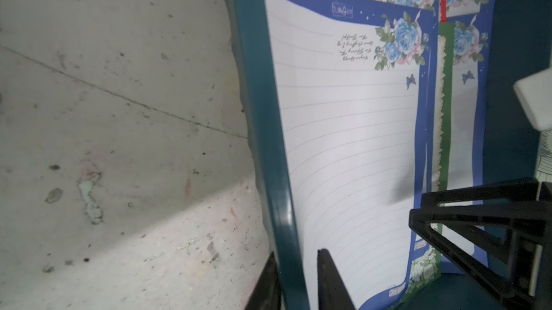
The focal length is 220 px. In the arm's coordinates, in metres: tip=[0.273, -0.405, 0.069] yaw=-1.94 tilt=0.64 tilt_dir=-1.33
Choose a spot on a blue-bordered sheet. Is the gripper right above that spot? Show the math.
Blue-bordered sheet: pixel (347, 136)
Spot straight below the gripper: (257, 215)
Error right in the image ≈ 0.056 m
Error up in the image ≈ 0.045 m
Image right, in the arm's axes = (cos(yaw), sin(yaw)) = (cos(-1.94), sin(-1.94)) = (-0.361, -0.933)
Image up, in the arm's axes = (-sin(yaw), cos(yaw)) = (0.933, -0.361)
Move = error right * image right + error up * image up = 0.056 * (-0.361, -0.933) + 0.045 * (0.933, -0.361) = (0.022, -0.068) m
Goal = tip + move = (0.273, -0.405) + (0.022, -0.068) = (0.295, -0.473) m
Length of the move = sqrt(0.022^2 + (-0.068)^2) = 0.071 m
Lined up (within 0.02 m)? 0.071 >= 0.02, so no
